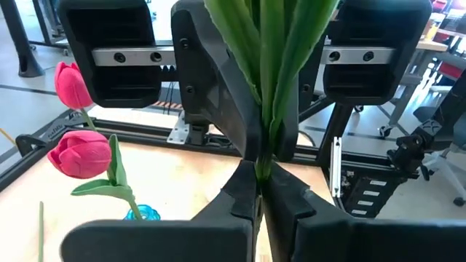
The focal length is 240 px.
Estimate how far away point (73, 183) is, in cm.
52.3
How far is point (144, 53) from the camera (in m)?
0.128
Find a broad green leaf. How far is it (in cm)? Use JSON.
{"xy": [99, 188], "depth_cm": 20.9}
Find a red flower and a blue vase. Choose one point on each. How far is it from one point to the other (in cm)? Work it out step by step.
Red flower: pixel (80, 156), depth: about 16.1 cm
Blue vase: pixel (144, 210), depth: about 33.7 cm
Difference across the image: about 9.8 cm
Depth difference = 33.7 - 16.1 = 17.6 cm
Straight-line distance = sqrt(difference across the image^2 + depth difference^2) = sqrt(9.8^2 + 17.6^2) = 20.1 cm
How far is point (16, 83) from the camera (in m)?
2.625
